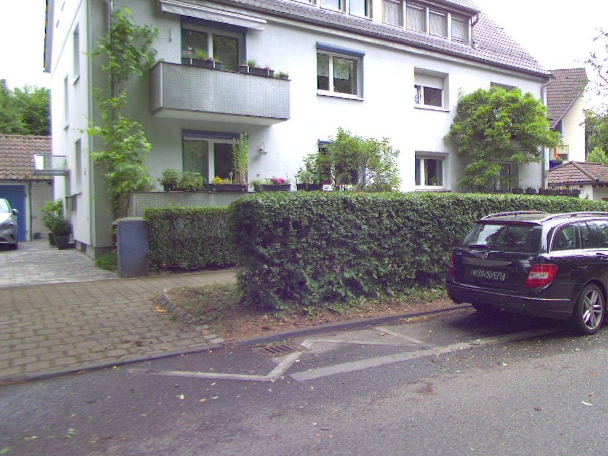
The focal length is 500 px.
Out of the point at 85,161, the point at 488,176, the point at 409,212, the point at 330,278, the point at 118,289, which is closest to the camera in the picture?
the point at 330,278

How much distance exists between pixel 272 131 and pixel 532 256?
1016cm

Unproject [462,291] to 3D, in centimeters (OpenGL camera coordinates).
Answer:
(203, -78, -621)

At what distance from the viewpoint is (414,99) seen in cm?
1775

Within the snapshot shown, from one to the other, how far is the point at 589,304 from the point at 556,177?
21.4 metres

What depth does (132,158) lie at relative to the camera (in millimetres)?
12674

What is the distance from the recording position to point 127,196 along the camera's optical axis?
11.4 metres

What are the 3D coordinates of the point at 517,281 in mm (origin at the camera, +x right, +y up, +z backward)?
(2535, -612, -5688)

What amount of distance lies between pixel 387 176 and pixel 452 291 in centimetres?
774

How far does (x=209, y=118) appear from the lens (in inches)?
538

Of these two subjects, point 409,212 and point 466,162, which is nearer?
point 409,212

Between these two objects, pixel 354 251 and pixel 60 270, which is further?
pixel 60 270

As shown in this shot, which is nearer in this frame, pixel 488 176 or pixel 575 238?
pixel 575 238

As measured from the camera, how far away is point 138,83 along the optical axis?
1276 cm

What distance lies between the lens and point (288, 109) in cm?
1474

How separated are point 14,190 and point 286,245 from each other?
17603mm

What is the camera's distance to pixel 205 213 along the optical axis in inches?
421

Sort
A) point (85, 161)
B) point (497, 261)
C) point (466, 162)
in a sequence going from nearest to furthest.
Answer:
point (497, 261) < point (85, 161) < point (466, 162)

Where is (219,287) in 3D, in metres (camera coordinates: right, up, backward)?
(-1.25, -0.85, -7.76)

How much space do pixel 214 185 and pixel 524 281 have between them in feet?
25.7

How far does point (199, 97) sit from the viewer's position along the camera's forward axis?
40.4 ft

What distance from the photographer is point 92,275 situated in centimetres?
987

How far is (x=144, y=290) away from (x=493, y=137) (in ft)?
43.8
